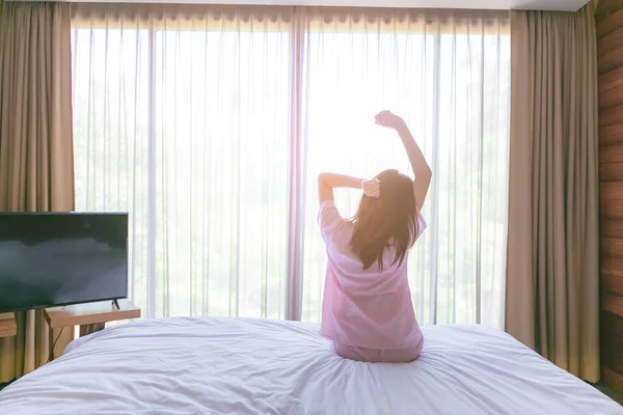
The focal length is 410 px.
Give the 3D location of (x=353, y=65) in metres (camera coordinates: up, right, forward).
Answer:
(0.96, 0.29, 2.82)

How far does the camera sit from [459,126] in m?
2.85

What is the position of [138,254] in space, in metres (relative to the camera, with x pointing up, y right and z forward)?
(-0.32, -1.16, 2.78)

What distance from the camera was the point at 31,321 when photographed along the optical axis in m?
2.63

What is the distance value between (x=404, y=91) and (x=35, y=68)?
242cm

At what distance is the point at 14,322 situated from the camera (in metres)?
2.17

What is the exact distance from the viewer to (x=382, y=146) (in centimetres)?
279

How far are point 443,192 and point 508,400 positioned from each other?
195 cm

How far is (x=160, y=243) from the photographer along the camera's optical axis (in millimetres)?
2777

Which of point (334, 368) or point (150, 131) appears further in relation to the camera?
point (150, 131)

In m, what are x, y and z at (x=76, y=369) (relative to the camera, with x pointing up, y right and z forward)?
(-0.46, -0.67, 1.18)

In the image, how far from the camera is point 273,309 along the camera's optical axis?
281cm

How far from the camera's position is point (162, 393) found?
104 cm

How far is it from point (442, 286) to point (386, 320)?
1.61 metres

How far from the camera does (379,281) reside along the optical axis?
1.40m

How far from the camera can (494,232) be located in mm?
2859

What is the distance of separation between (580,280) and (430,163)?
1.30 m

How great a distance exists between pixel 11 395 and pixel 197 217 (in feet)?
5.89

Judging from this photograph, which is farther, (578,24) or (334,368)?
(578,24)

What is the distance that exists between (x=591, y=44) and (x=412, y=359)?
268 centimetres
